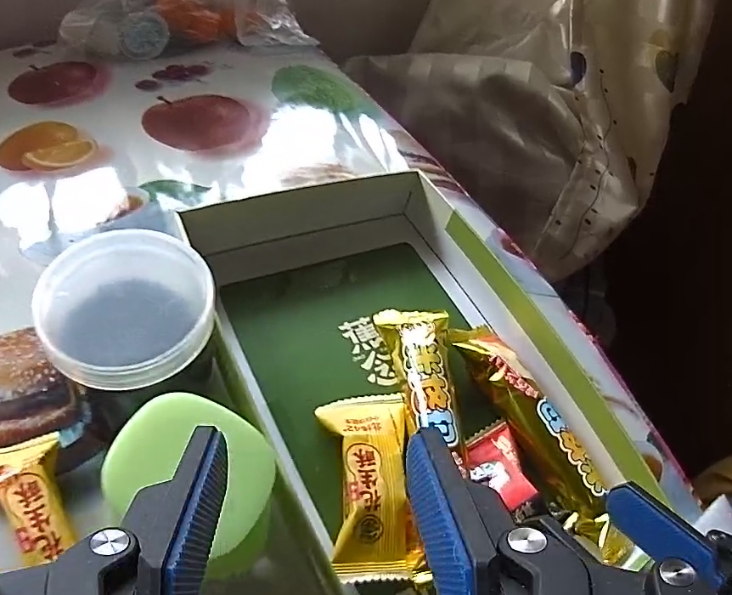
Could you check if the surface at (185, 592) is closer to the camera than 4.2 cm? No.
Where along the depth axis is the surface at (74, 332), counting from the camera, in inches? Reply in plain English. The z-distance from the camera to the surface at (74, 332) is 6.3 in.
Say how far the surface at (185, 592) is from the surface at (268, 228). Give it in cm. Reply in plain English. Measured in 3D, the distance from the surface at (185, 592) to the surface at (268, 228) is 22.3 cm.
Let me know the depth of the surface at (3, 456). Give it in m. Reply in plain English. The surface at (3, 456) appears at a camera distance of 0.164 m.
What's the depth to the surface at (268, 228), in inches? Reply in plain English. The distance between the lens and the surface at (268, 228) is 10.9 in.
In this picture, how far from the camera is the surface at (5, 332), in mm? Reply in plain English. The depth of the surface at (5, 332) is 214 mm.
